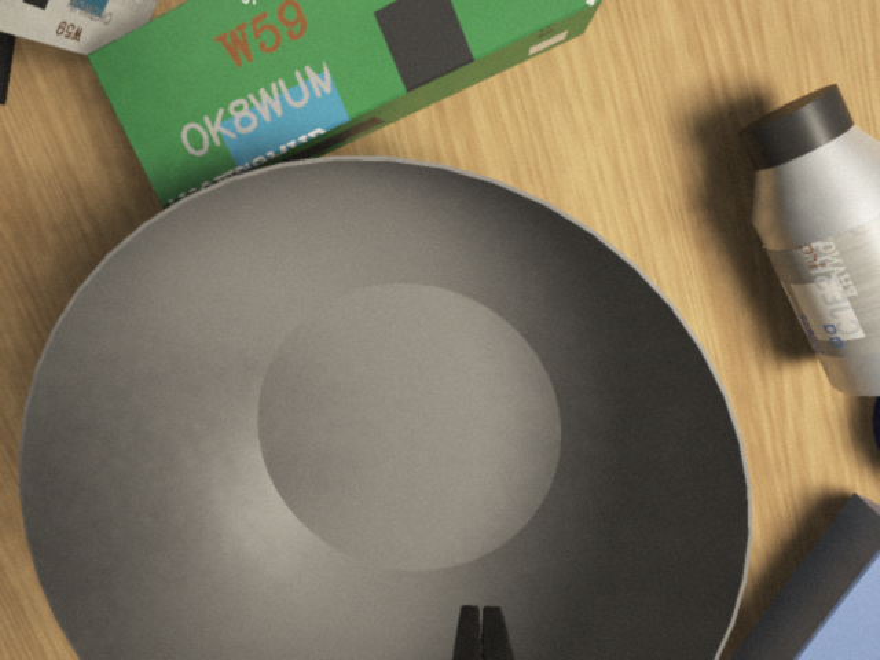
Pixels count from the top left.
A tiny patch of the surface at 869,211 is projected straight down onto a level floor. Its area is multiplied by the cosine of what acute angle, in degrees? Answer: 2 deg
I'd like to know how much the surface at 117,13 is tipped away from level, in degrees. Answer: 90 deg
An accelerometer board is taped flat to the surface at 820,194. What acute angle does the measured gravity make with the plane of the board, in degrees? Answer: 55 deg
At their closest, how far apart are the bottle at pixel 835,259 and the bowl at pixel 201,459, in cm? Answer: 4.8 cm
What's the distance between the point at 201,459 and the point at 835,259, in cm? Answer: 23.5 cm
